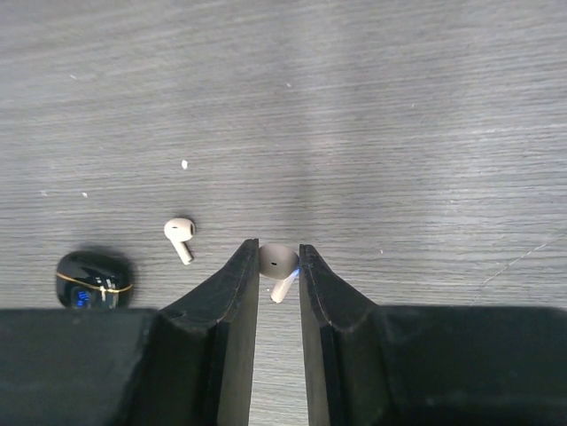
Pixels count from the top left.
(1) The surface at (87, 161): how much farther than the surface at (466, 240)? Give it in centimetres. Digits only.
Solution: 4.1
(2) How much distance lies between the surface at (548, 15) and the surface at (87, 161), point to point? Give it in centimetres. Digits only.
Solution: 27.9
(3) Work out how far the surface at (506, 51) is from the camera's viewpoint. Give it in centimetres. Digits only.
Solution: 17.4
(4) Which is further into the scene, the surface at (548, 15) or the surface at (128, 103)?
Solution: surface at (128, 103)
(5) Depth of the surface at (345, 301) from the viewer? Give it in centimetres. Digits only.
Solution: 8.5
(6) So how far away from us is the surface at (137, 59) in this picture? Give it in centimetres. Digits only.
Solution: 21.5
